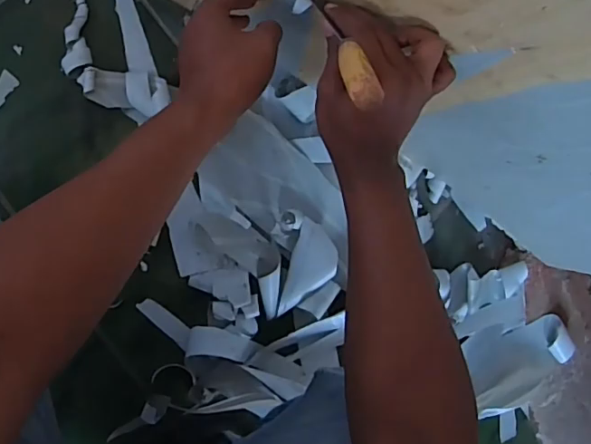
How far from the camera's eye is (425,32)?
1.391 ft

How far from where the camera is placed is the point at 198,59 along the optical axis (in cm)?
41.4

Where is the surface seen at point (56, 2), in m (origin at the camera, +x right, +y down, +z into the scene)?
(-0.298, -0.287, 0.635)

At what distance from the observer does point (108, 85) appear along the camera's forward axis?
2.153ft

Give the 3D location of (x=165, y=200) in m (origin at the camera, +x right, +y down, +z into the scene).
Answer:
(-0.091, -0.015, 0.383)

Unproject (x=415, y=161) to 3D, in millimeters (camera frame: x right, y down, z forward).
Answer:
(173, -79, 776)

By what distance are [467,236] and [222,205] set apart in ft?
1.341

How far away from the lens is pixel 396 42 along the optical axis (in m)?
0.429

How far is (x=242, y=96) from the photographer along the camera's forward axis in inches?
16.86

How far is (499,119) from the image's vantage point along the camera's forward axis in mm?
511

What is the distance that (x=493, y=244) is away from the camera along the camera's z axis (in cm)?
89.3

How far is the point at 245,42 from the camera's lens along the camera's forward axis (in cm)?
43.1

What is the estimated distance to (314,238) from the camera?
743 millimetres
